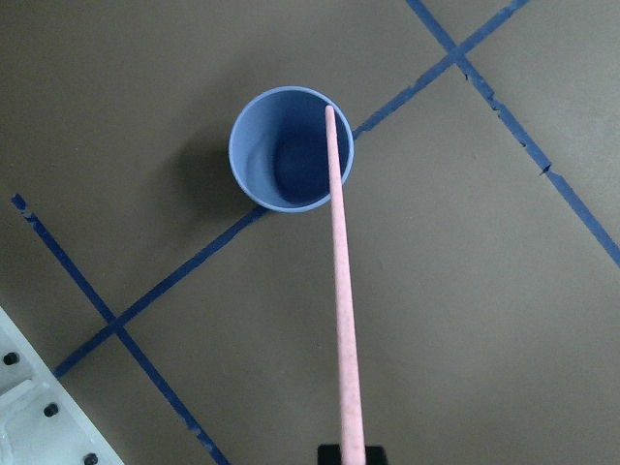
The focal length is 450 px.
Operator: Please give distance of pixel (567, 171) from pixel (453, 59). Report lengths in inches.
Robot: About 5.4 in.
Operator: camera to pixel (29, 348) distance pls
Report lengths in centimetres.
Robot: Roughly 42.5 cm.
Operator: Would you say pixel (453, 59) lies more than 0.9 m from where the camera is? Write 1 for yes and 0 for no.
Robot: 0
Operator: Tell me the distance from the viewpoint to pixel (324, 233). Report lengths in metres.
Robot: Around 0.403 m.
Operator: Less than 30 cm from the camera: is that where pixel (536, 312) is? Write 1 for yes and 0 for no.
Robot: 0
